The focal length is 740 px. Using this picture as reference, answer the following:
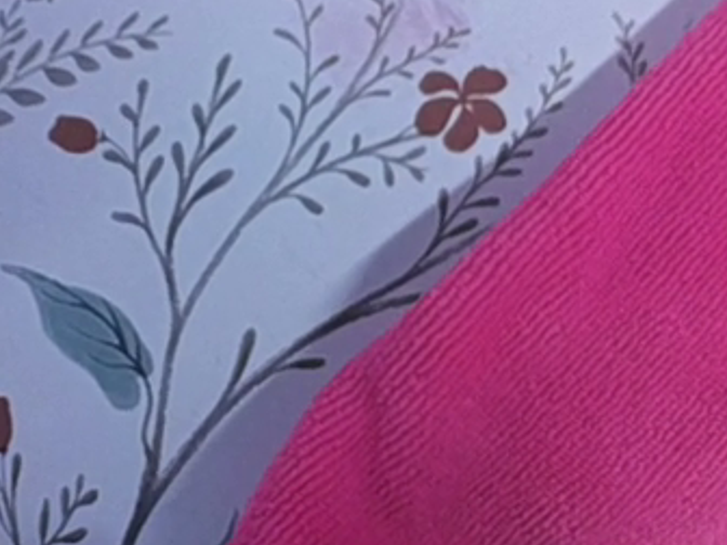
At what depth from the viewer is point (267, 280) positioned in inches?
4.35

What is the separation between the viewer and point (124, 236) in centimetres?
11.4

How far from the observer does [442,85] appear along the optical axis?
11.0 centimetres

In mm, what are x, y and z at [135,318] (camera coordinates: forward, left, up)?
(112, 36, -7)

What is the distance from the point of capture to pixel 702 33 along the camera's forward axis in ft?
0.32

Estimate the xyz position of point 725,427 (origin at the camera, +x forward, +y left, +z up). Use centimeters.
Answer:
(9.1, -5.0, -2.1)

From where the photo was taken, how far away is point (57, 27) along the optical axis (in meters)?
0.12

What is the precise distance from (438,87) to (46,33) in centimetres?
7.0

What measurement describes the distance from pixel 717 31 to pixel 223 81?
7.7 centimetres

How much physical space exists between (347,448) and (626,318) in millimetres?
41

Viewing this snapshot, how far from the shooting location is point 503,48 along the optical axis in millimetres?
110

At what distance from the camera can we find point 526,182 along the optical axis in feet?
0.35

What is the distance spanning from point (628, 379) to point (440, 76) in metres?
0.05

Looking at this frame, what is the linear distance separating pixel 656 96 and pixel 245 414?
0.249 ft

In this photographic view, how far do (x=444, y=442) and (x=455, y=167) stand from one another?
0.04m

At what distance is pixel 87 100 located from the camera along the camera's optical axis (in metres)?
0.12

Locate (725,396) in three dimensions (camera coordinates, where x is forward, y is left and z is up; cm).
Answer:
(9.2, -5.0, -1.7)

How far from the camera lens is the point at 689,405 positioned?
92 mm
